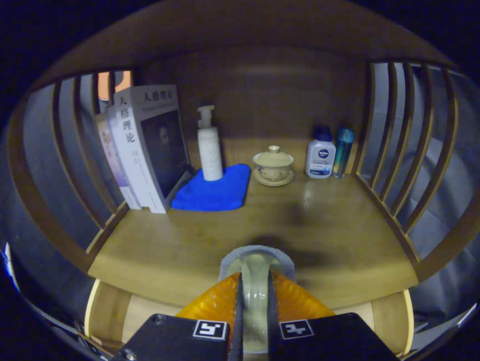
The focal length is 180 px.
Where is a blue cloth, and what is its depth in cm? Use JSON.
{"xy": [216, 195], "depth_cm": 30.6}
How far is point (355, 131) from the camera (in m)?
0.33
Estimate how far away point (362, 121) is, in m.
0.31
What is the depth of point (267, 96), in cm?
29.3
